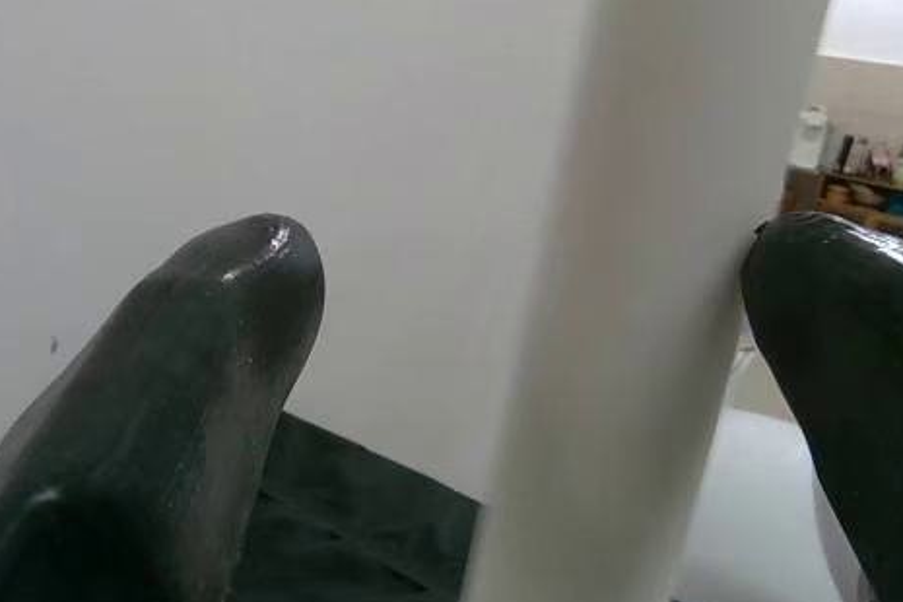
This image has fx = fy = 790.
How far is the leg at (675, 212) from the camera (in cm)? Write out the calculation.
Physical span ≈ 2.4 cm
Edges: (557, 187), (749, 228)
Apparent span = √((749 − 557)² + (228 − 187)²) = 196 px
Depth = focal length × physical span / apparent span = 790 × 2.4 / 196 = 9.7 cm
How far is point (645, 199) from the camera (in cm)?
9.3
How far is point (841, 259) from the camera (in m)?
0.082
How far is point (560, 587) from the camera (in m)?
0.101
